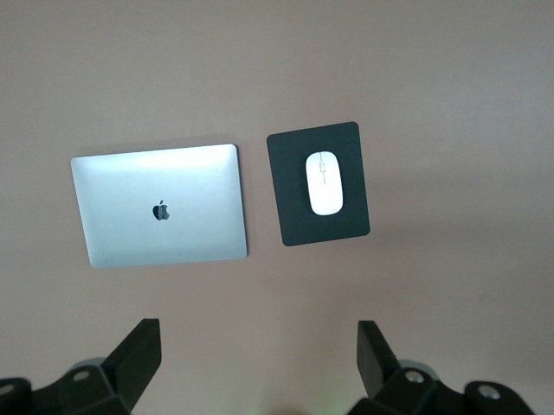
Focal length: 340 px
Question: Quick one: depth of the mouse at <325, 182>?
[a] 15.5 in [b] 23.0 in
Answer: [b]

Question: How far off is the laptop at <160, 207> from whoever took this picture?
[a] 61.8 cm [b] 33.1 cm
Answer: [a]

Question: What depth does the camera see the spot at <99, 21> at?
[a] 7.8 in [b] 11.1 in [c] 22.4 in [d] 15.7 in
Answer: [c]

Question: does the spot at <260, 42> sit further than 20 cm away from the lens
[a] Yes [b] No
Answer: [a]

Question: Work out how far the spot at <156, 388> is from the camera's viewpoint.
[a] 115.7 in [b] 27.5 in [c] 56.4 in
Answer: [b]

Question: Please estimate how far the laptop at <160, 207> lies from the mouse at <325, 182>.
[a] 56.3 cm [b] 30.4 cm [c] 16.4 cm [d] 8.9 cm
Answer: [b]

